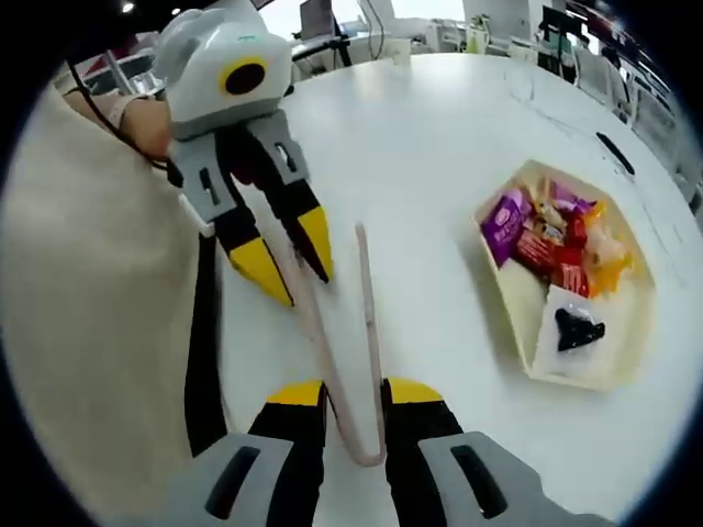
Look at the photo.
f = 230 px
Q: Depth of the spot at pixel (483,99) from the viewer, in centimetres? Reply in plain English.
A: Along the camera's viewing axis, the spot at pixel (483,99) is 28.7 cm out.
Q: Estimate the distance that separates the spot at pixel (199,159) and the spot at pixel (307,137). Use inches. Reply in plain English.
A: The vector from the spot at pixel (199,159) to the spot at pixel (307,137) has a length of 9.8 in.
